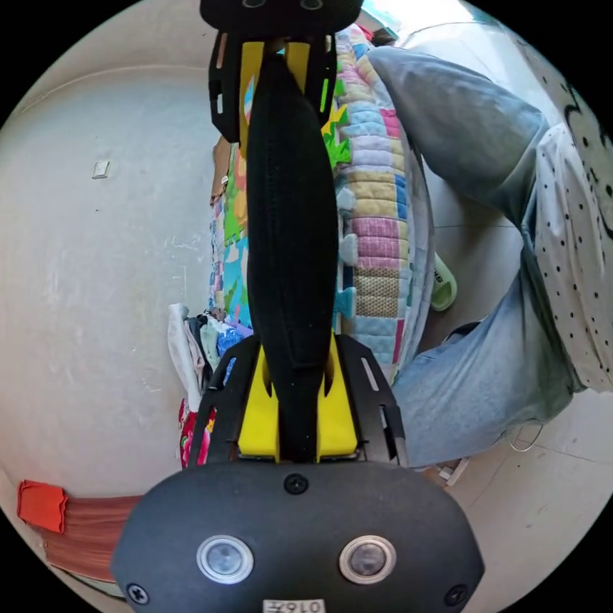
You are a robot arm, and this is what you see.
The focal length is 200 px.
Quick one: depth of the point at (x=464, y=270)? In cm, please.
74.3
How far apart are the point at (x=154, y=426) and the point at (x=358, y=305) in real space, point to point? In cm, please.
167.3
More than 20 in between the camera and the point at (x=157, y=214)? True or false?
True.
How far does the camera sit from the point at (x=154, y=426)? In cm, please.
106.1
